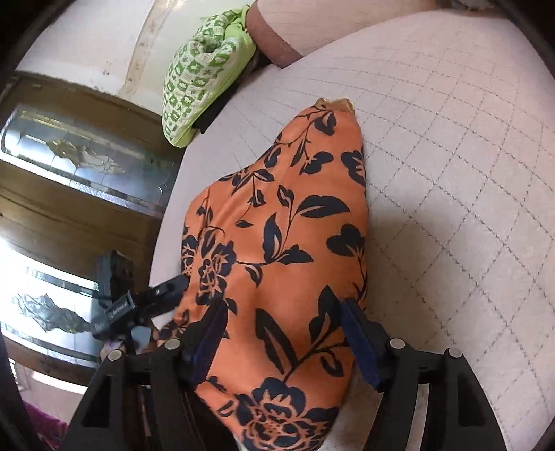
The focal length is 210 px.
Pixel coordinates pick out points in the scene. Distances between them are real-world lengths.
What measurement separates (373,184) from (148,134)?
3.973 ft

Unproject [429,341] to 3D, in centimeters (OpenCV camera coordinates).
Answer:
(9.4, 6.3, 10.1)

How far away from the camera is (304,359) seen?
11.0 centimetres

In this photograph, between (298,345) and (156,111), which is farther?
(156,111)

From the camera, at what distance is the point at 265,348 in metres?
0.119

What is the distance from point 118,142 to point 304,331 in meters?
1.227

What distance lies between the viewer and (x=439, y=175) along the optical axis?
0.126 m

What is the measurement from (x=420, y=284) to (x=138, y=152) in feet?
4.086

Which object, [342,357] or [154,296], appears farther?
[154,296]

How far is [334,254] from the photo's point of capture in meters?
0.126

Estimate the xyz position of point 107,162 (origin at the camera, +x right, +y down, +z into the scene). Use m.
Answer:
(-0.882, -0.398, 0.760)

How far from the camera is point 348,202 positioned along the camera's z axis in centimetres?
14.0

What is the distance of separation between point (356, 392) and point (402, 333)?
0.051 meters

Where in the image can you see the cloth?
(278, 222)

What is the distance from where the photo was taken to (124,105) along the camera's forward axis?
0.745 m

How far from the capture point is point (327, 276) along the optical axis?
121 millimetres

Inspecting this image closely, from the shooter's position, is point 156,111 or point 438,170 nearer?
point 438,170

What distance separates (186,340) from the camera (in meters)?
0.076
